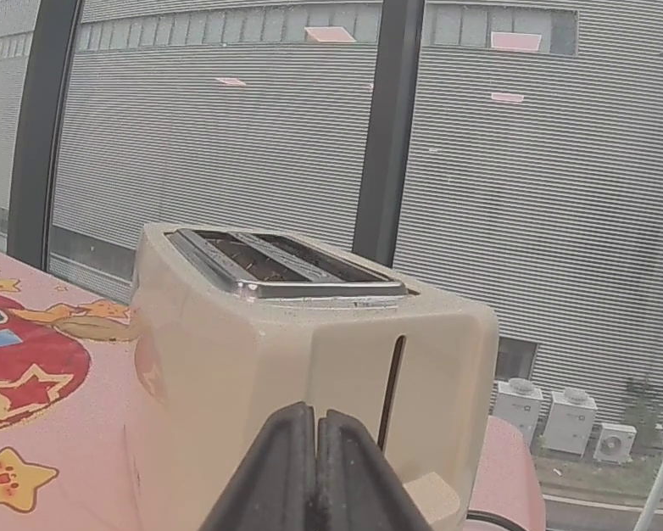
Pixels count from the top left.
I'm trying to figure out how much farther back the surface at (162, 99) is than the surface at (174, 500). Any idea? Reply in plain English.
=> Close to 1.259 m.
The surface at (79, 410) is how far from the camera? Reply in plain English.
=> Maybe 0.320 m.
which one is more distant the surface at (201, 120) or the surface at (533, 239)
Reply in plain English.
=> The surface at (201, 120) is farther.
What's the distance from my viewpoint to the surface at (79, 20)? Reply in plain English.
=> Close to 1.548 m.
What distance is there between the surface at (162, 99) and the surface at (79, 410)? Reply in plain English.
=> Best guess: 1.358 m.
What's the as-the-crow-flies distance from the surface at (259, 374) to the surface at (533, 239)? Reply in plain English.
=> Somewhere around 1.034 m.
